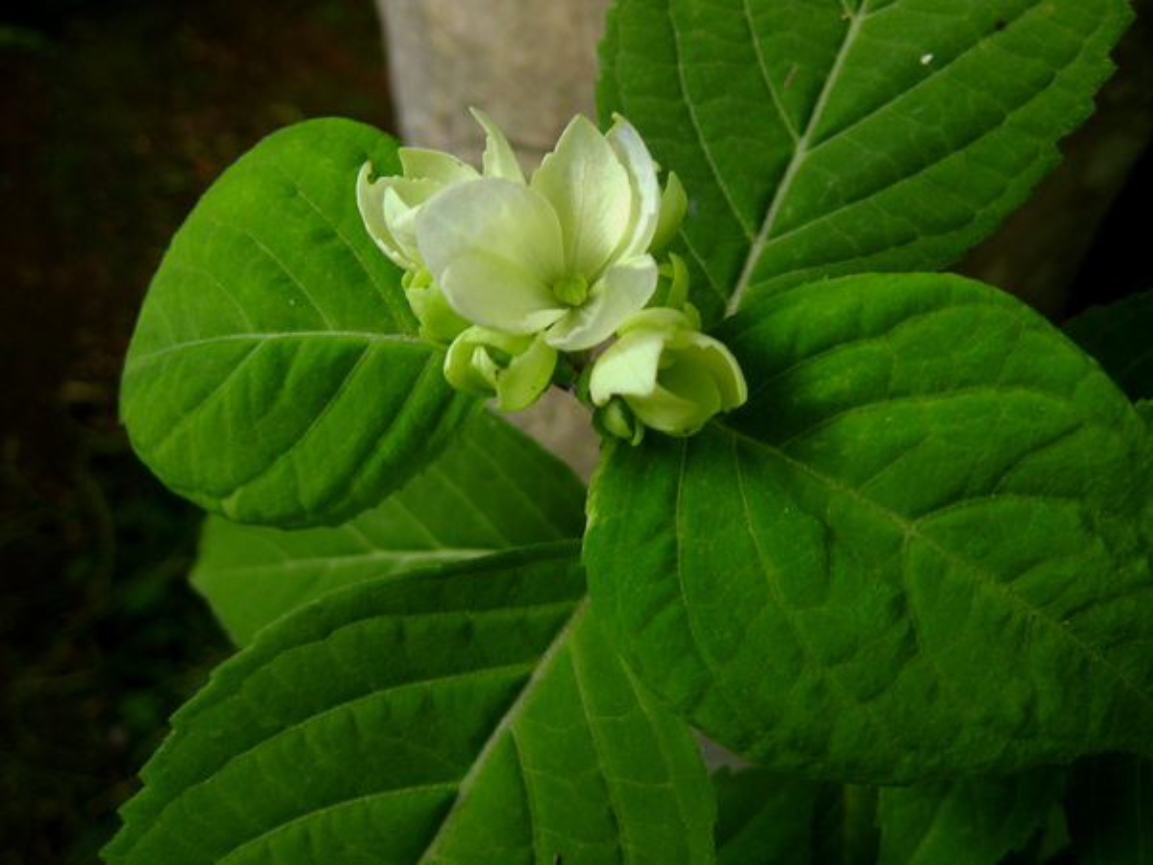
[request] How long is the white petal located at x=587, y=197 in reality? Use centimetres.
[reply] 2.6 centimeters
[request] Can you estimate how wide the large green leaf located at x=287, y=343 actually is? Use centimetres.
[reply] 7.6 centimeters
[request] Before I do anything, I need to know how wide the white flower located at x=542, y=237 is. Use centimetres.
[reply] 4.3 centimeters
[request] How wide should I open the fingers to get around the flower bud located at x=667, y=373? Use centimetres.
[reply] 2.4 centimeters
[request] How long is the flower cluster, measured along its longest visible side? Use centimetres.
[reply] 7.2 centimeters
